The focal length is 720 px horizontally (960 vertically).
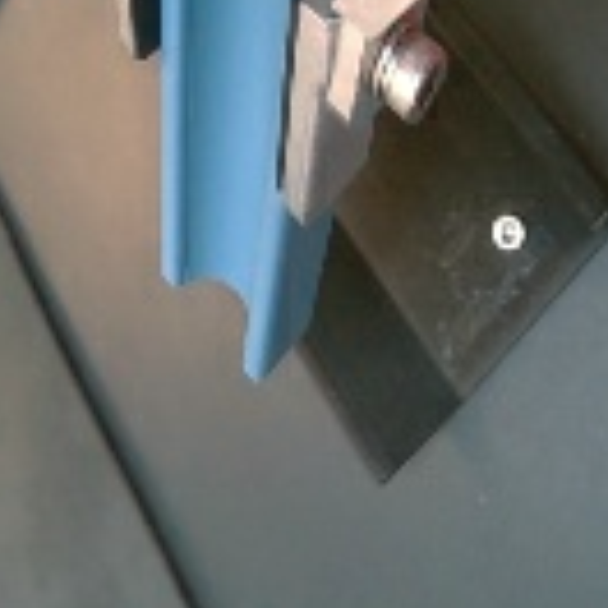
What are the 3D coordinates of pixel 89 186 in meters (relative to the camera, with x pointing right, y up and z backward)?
(-0.111, 0.046, -0.362)

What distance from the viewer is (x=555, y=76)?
10.37 inches

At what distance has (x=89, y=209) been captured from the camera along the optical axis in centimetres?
36.3

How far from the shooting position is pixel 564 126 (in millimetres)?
263

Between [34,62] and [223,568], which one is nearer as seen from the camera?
[223,568]

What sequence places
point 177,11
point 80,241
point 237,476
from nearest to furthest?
point 177,11
point 237,476
point 80,241

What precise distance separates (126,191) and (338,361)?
141 millimetres

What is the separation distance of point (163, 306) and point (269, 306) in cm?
18.5

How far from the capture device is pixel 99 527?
0.342 m

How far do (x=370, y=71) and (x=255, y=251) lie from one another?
0.208 feet

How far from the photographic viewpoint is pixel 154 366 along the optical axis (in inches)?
13.82

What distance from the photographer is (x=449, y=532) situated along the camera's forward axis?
0.292m

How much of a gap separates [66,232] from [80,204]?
15mm

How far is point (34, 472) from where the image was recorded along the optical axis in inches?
13.59

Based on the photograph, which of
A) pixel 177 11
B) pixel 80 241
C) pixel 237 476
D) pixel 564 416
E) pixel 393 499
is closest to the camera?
pixel 177 11

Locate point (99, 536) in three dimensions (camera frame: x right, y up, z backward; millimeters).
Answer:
(-98, -84, -341)

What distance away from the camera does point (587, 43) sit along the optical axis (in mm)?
258

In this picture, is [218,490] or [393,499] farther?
[218,490]

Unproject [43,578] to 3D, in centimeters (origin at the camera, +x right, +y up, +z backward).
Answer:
(-12.2, -9.7, -33.1)

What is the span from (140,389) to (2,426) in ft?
0.235

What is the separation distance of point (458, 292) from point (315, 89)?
0.578 ft

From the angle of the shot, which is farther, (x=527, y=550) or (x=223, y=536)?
(x=223, y=536)

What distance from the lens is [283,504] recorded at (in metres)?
0.324
